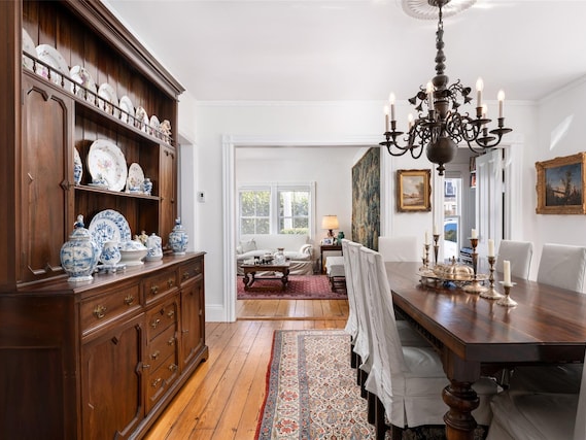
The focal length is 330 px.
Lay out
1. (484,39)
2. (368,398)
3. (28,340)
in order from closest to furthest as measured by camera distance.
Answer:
1. (28,340)
2. (368,398)
3. (484,39)

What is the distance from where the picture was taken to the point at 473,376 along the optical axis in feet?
3.83

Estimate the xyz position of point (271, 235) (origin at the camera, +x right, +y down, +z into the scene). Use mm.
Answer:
(-486, 353, 7630)

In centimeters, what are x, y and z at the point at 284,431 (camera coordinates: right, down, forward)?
(-4, 119, 188)

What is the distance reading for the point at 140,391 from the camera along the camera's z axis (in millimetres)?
1831

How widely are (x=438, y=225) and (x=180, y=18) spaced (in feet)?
10.9

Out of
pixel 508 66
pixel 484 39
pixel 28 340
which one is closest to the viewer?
pixel 28 340

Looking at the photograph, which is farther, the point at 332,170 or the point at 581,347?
the point at 332,170

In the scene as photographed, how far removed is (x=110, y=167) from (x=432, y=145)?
2051mm

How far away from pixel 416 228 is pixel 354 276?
2.18 metres

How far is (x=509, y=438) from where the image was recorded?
3.97 ft

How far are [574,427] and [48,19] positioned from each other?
285cm

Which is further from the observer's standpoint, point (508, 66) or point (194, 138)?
point (194, 138)

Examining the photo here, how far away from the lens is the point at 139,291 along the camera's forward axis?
182cm

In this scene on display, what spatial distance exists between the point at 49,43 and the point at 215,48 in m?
1.21

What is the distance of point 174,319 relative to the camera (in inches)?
90.6

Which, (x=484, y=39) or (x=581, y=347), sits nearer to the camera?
(x=581, y=347)

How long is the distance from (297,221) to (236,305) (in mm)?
3754

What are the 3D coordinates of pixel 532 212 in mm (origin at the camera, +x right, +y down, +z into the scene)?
(2877, -87, 3886)

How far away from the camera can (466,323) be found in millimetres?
1308

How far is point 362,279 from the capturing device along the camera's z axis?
6.20 feet

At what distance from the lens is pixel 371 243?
5312mm

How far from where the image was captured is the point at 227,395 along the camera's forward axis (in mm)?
2302
